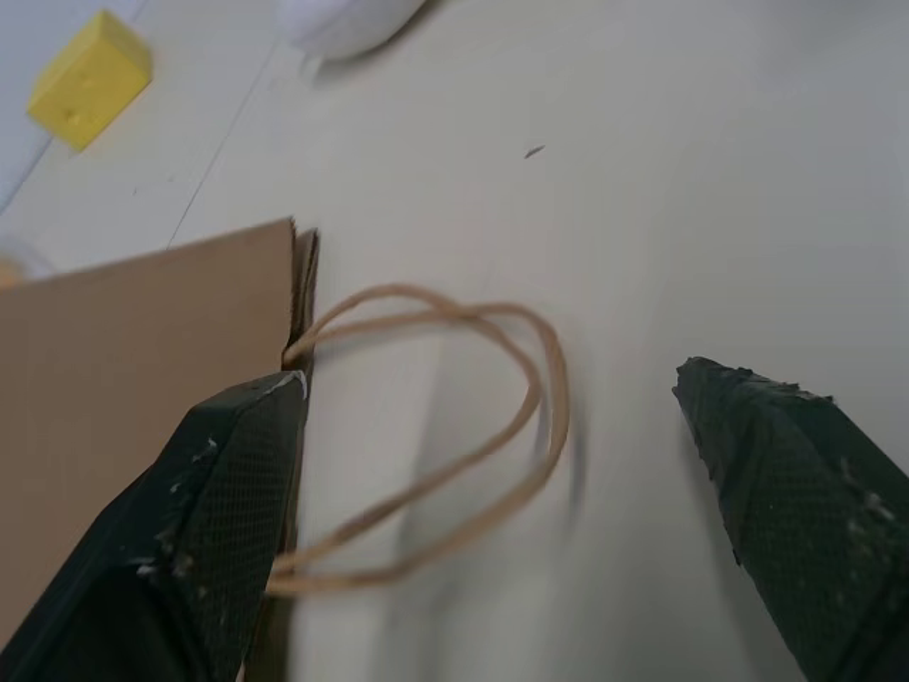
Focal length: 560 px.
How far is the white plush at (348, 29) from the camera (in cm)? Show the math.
Real size ≈ 5.5 cm
Opposite edges: (283, 29), (398, 29)
Size in pixels = 398 - 283 = 115 px
Distance from the camera = focal length × real size / size in pixels = 560 × 5.5 / 115 = 26.8 cm
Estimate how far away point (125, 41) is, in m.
0.50
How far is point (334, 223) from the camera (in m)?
0.23
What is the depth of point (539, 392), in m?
0.14
